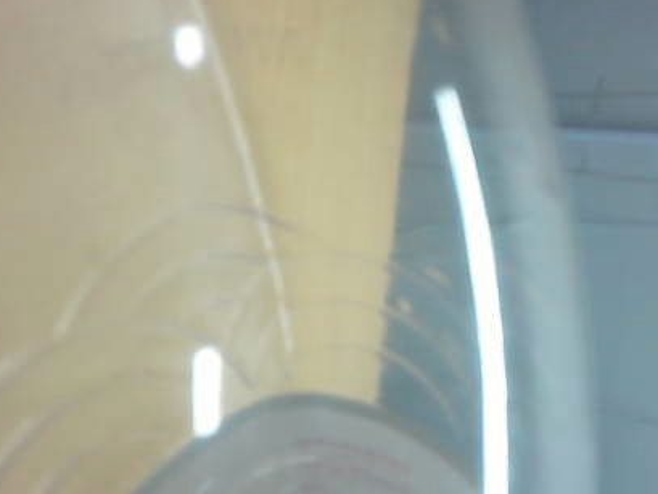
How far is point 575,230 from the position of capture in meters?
1.593

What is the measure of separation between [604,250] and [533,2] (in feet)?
1.863

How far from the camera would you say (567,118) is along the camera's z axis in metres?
1.606

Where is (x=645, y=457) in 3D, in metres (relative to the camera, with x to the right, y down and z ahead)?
(0.687, 0.456, 1.530)

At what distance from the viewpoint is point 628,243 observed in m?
1.553

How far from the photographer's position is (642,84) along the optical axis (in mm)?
1550

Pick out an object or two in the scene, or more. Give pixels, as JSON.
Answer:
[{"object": "bottle", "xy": [332, 399]}]

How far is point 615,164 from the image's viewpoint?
5.141 feet

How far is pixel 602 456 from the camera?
5.120 ft

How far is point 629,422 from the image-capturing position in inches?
60.72

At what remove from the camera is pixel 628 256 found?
5.093 feet

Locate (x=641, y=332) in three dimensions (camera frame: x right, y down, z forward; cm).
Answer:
(67.3, 18.3, 153.8)
